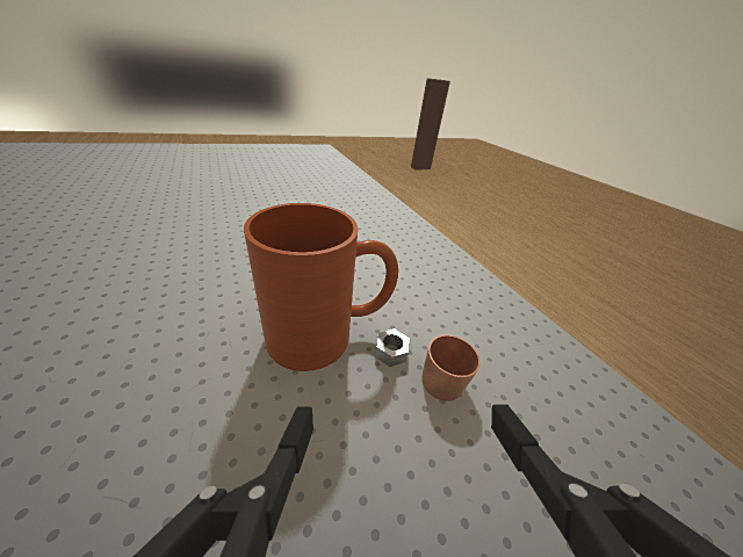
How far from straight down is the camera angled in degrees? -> Approximately 53 degrees.
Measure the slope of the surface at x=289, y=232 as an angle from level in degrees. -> Approximately 90 degrees.
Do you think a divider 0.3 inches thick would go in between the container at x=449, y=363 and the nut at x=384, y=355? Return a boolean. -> True
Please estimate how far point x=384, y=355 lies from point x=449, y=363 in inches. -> Approximately 2.1 inches.
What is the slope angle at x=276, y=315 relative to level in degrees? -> Approximately 90 degrees.
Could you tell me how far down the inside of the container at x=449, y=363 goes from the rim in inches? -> Approximately 1.2 inches.
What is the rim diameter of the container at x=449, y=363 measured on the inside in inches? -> Approximately 1.3 inches.
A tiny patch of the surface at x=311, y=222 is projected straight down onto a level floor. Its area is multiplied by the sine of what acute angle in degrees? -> Approximately 0 degrees.
